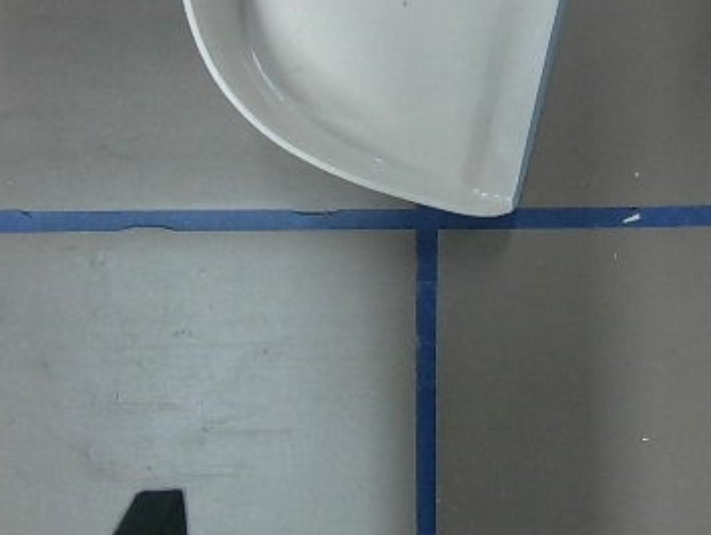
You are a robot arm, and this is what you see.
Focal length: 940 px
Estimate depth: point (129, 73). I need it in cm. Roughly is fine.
~44 cm
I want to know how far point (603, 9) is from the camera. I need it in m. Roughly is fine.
~0.42 m
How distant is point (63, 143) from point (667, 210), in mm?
~284 mm
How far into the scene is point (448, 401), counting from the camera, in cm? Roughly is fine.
~46 cm
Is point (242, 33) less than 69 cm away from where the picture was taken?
yep
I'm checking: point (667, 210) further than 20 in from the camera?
nope
